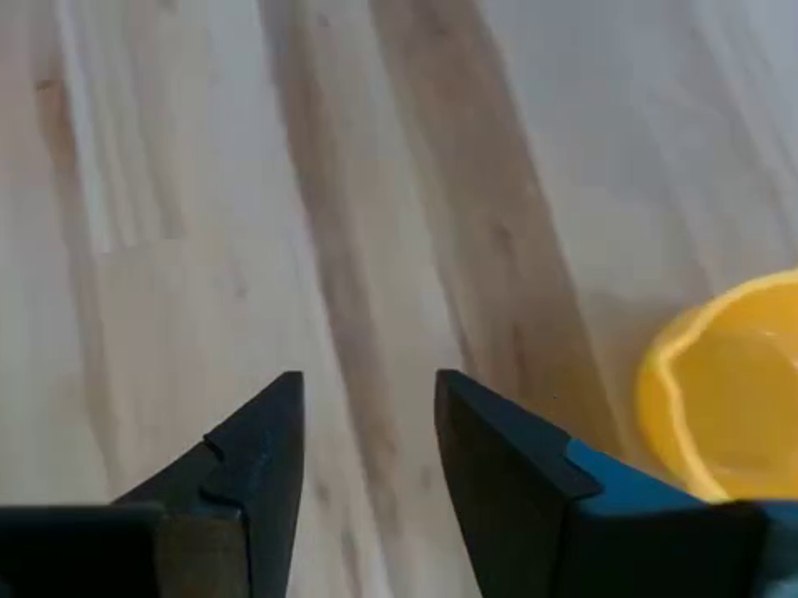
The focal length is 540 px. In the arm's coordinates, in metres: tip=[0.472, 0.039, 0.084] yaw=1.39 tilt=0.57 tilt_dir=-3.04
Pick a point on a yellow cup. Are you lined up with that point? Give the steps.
Yellow cup: at (740, 389)
Spot straight below the gripper: (395, 396)
Gap right in the picture ≈ 0.115 m
Gap up in the picture ≈ 0.002 m
Picture right, in the arm's axes = (cos(yaw), sin(yaw)) = (cos(1.39), sin(1.39)) = (0.180, 0.984)
Picture up, in the arm's axes = (-sin(yaw), cos(yaw)) = (-0.984, 0.180)
Move = gap right × picture right + gap up × picture up = 0.115 × (0.180, 0.984) + 0.002 × (-0.984, 0.180) = (0.019, 0.114) m
Target = tip + move = (0.472, 0.039) + (0.019, 0.114) = (0.491, 0.153) m
Length of the move = √(0.019² + 0.114²) = 0.116 m
Lined up (within 0.02 m)? 0.116 ≥ 0.02, so no
